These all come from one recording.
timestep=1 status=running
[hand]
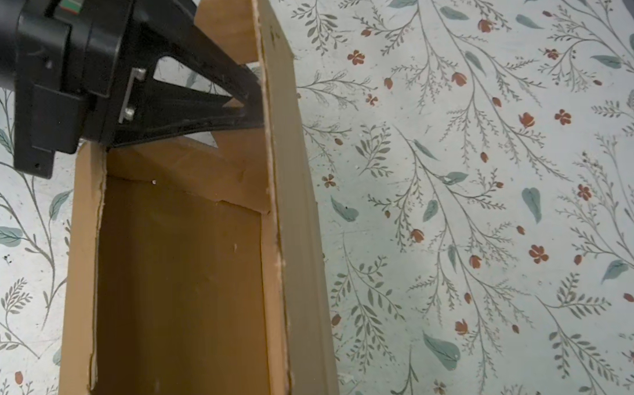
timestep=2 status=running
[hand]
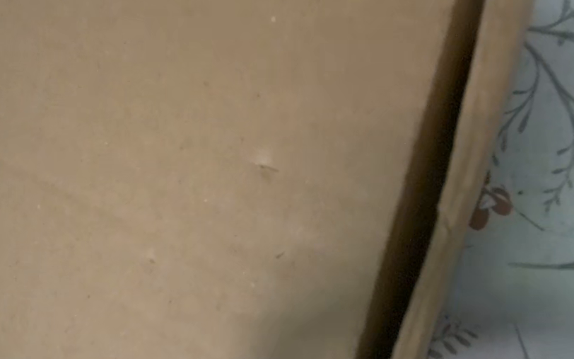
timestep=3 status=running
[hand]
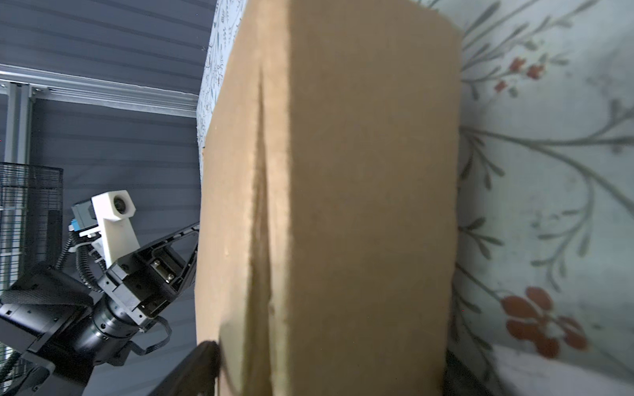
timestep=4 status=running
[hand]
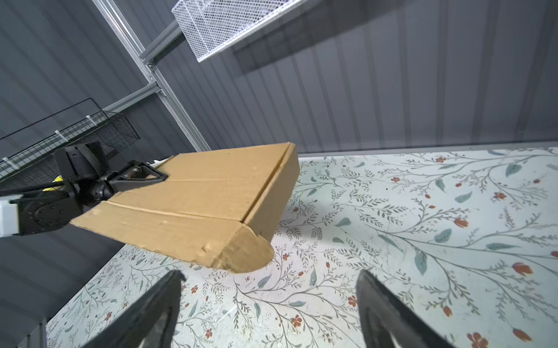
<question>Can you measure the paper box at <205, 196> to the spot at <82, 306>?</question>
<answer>633 mm</answer>
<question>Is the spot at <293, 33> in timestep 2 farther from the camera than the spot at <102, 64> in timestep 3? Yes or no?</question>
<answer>no</answer>
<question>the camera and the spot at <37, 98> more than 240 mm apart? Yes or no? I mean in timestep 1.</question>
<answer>no</answer>
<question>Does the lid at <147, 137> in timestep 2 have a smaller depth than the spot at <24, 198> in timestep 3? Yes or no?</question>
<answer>yes</answer>
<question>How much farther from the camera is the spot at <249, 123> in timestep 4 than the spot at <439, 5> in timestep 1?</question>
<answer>273 mm</answer>
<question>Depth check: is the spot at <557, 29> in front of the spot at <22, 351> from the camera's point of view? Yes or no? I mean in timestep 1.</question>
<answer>no</answer>
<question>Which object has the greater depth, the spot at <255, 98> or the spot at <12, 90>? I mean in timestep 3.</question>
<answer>the spot at <12, 90></answer>
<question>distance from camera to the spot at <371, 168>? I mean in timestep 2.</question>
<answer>98 mm</answer>
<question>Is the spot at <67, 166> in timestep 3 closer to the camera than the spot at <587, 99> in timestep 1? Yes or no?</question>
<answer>no</answer>
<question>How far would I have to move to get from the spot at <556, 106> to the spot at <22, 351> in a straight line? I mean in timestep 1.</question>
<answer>526 mm</answer>
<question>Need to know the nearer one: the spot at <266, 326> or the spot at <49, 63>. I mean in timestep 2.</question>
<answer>the spot at <266, 326></answer>
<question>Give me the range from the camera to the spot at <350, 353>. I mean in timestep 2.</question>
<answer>99 mm</answer>
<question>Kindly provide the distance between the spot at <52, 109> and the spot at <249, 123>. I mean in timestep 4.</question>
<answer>603 mm</answer>
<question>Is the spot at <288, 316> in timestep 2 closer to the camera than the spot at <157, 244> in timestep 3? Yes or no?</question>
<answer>yes</answer>
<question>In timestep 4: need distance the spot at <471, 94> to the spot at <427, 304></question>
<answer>361 mm</answer>
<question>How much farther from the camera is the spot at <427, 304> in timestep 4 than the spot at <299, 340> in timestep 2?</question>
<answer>147 mm</answer>
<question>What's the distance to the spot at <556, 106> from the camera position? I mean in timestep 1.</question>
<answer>448 mm</answer>
